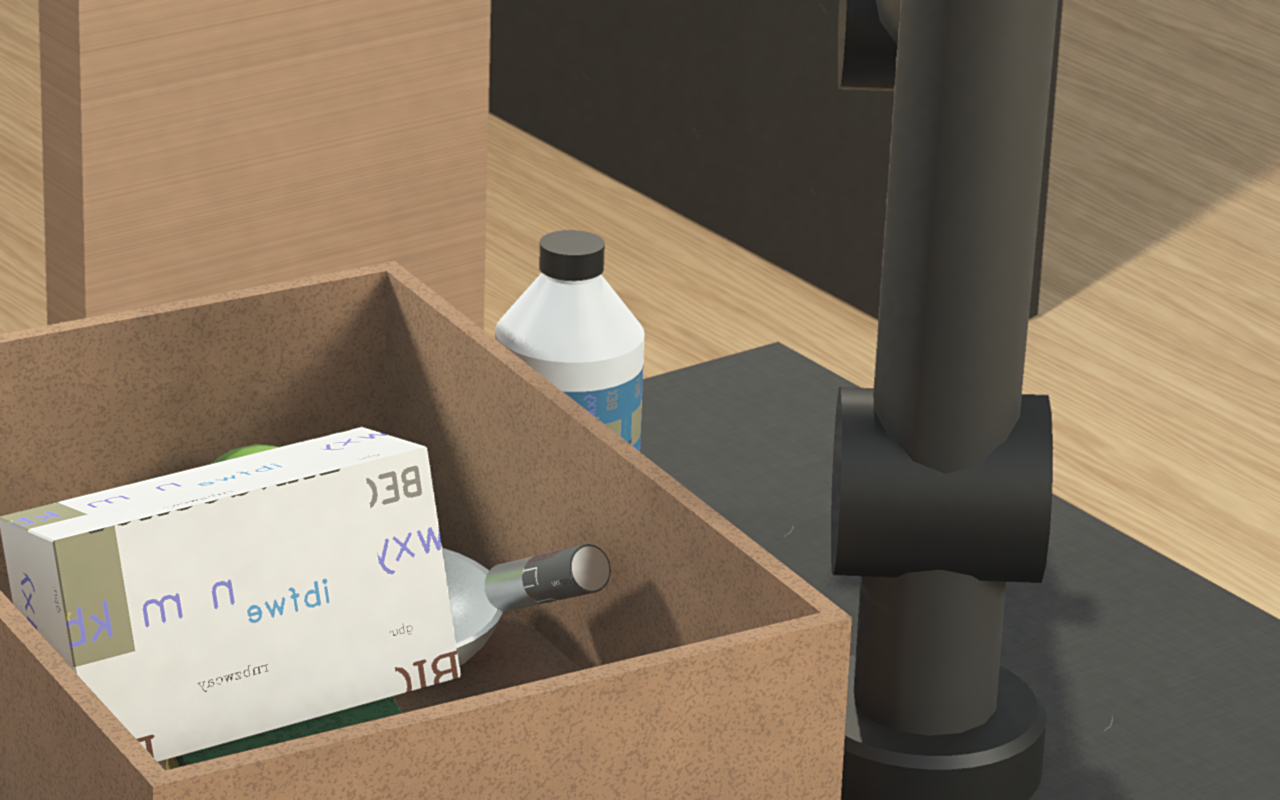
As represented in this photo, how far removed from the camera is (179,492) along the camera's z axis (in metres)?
1.71

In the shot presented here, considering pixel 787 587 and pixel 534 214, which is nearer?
pixel 787 587

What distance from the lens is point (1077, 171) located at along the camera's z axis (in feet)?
13.87

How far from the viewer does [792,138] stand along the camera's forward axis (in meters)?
3.91

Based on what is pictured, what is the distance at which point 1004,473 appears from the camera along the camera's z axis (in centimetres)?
170.4

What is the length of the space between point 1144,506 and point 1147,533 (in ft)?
0.17

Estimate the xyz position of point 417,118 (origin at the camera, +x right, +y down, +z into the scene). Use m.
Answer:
(-0.177, -0.224, 3.349)

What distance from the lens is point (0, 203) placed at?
13.305ft

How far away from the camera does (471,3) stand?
131.52 inches

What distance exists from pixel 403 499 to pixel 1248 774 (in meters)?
0.39

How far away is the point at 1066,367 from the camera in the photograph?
12.433ft

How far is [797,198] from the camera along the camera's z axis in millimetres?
3924

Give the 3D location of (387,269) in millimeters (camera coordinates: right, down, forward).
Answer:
(-118, -61, 1970)

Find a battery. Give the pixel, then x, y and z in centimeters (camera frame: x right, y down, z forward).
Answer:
[547, 577], at (-3.9, 7.6, 180.1)

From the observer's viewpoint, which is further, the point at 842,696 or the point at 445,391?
the point at 445,391

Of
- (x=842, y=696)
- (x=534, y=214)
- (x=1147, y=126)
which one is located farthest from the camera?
(x=1147, y=126)

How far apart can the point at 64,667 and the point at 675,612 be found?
290 millimetres

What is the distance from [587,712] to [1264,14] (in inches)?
125.72
